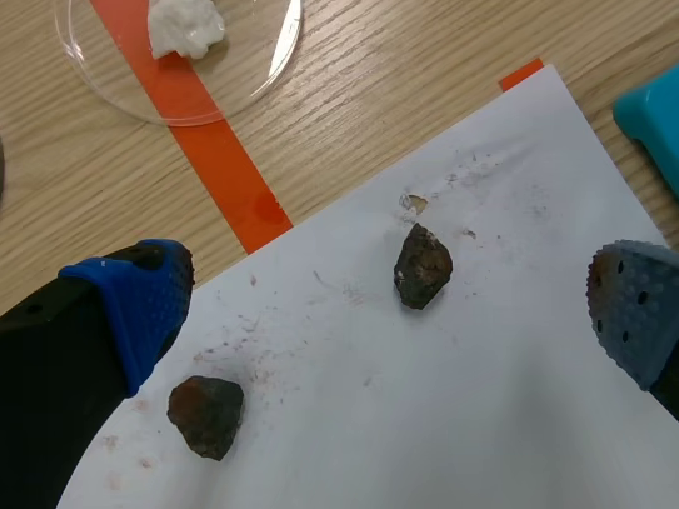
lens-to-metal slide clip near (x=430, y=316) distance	Not in frame
viewer distance to the spot at (x=18, y=60)	19.0 cm
white paper sheet (x, y)	(x=480, y=452)
camera depth of the spot at (x=452, y=251)	18.3 cm
